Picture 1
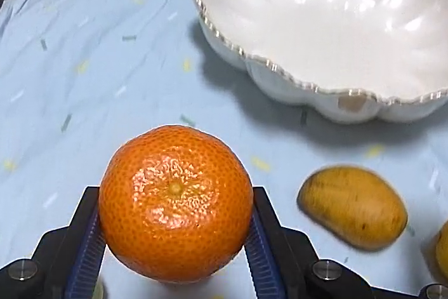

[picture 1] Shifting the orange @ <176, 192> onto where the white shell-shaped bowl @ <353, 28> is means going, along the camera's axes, 18.5 centimetres to the right, 9.4 centimetres up and 27.4 centimetres forward.
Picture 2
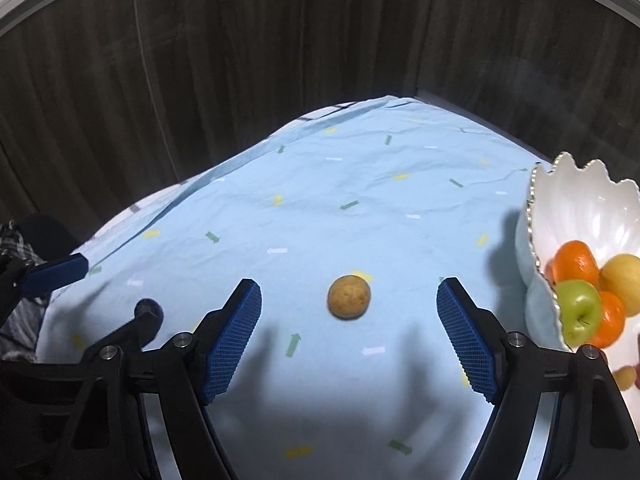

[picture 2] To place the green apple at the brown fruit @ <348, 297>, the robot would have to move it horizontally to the left in the image.
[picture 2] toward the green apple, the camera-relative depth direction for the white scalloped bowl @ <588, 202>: closer
